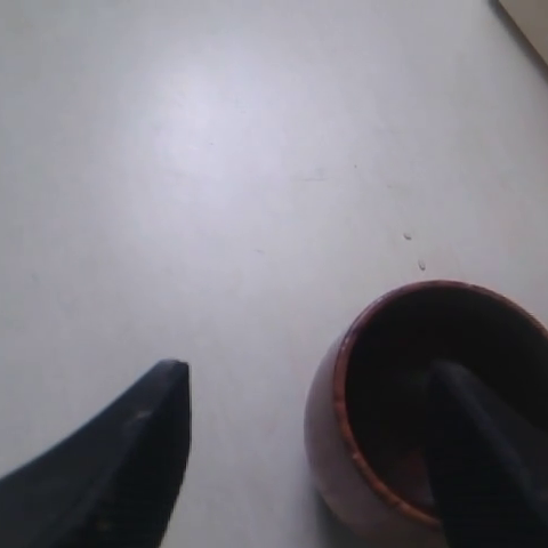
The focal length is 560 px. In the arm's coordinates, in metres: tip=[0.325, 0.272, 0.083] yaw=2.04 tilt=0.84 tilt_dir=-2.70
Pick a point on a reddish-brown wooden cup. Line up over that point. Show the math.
Reddish-brown wooden cup: at (363, 422)
Spot straight below the gripper: (301, 442)
Error right in the picture ≈ 0.023 m
Error up in the picture ≈ 0.012 m
Picture right, in the arm's axes = (cos(yaw), sin(yaw)) = (cos(2.04), sin(2.04)) = (-0.452, 0.892)
Picture up, in the arm's axes = (-sin(yaw), cos(yaw)) = (-0.892, -0.452)
Move = error right × picture right + error up × picture up = 0.023 × (-0.452, 0.892) + 0.012 × (-0.892, -0.452) = (-0.021, 0.015) m
New position = tip + move = (0.325, 0.272) + (-0.021, 0.015) = (0.304, 0.287) m
Distance to move = √((-0.021)² + 0.015²) = 0.026 m
Lined up before moving (within 0.02 m)? 0.026 ≥ 0.02, so no
